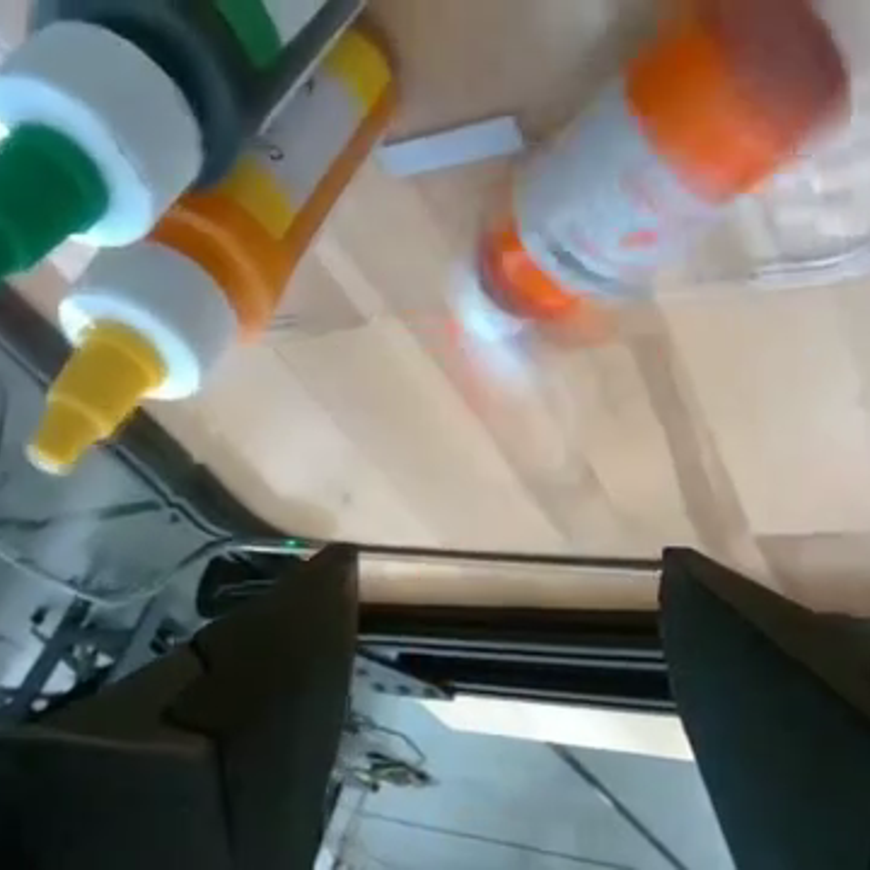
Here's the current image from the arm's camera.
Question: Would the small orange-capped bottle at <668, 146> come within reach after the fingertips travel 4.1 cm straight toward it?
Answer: No.

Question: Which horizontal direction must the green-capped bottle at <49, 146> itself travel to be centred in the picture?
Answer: Right.

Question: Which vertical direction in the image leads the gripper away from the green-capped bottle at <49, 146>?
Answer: Down.

